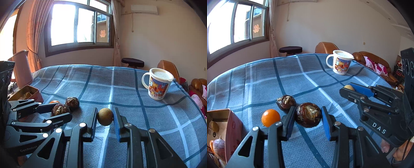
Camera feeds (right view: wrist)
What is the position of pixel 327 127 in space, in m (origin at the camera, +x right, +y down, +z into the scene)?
(0.021, 0.042, 0.076)

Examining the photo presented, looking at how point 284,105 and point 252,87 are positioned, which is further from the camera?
point 252,87

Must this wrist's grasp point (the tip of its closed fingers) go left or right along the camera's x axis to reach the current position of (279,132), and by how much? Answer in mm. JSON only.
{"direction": "left", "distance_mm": 29}

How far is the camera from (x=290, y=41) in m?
2.035

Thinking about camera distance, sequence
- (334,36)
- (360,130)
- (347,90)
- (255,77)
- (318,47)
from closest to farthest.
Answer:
(360,130)
(347,90)
(255,77)
(318,47)
(334,36)

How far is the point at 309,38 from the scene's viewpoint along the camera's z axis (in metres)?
1.982

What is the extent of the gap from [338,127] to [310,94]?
0.158 m

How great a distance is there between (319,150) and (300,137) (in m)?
0.042

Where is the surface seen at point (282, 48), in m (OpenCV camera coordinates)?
(-0.662, -1.022, 1.769)

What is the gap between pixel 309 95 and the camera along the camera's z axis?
220 millimetres

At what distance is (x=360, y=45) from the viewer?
1.918 m

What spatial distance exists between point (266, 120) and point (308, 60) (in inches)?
12.04

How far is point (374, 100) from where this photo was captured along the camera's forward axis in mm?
215

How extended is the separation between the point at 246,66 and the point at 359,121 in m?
0.432

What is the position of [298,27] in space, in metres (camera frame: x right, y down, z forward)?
(-0.271, -1.768, 1.761)

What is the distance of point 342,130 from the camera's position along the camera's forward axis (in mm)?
66

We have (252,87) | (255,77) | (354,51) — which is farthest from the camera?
(354,51)

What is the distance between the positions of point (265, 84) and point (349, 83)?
0.246 metres

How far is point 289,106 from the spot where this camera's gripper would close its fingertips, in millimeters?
54

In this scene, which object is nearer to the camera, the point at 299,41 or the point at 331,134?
the point at 331,134

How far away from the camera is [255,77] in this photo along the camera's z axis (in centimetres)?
24.3

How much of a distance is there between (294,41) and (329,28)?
1.129 metres

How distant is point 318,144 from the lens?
0.385 ft

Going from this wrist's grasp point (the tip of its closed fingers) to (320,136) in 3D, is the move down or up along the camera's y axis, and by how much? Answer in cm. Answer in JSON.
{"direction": "down", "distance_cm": 5.8}

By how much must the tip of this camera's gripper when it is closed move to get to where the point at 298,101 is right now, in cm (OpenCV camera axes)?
(-2.6, -0.1, 7.2)

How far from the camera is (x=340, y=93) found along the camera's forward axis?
13.6 cm
